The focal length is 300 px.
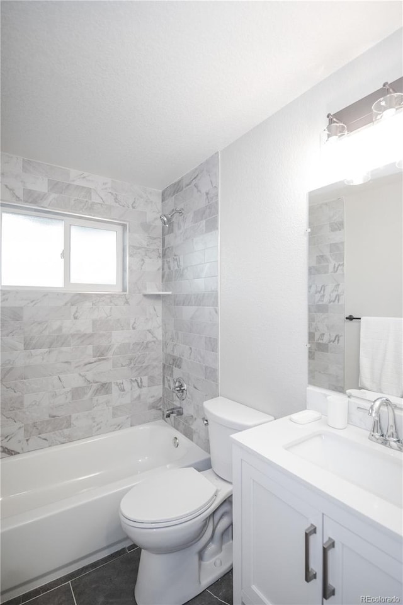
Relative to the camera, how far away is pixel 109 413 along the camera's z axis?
2.57 meters

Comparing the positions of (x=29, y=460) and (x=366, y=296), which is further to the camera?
(x=29, y=460)

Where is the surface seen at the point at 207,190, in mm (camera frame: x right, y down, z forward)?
(45, -841, 2258)

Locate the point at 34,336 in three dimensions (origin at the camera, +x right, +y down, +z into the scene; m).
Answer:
(-1.25, 0.25, 2.25)

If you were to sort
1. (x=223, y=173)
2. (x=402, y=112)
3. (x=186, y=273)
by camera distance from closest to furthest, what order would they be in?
(x=402, y=112) → (x=223, y=173) → (x=186, y=273)

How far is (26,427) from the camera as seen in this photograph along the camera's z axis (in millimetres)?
2221

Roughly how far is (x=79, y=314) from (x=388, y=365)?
2127 millimetres

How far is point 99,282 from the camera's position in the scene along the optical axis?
266 centimetres

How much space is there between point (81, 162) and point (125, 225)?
2.01 feet

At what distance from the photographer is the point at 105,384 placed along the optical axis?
2.55 m

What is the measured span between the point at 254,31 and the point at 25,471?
2.86 meters

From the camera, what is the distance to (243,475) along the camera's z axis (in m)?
1.22

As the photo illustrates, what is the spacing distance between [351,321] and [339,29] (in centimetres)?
116

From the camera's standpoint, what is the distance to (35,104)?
162 cm

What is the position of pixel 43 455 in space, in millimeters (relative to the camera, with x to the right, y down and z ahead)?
(-1165, 1128, 2221)

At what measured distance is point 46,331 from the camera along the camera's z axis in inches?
90.6

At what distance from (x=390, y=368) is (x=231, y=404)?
38.6 inches

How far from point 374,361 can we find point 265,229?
2.98 ft

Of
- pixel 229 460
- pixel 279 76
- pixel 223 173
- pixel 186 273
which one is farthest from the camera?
pixel 186 273

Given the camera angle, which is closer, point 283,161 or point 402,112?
point 402,112

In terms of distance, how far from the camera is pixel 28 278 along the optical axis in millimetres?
2334

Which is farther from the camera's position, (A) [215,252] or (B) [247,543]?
(A) [215,252]

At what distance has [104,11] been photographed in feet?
3.63
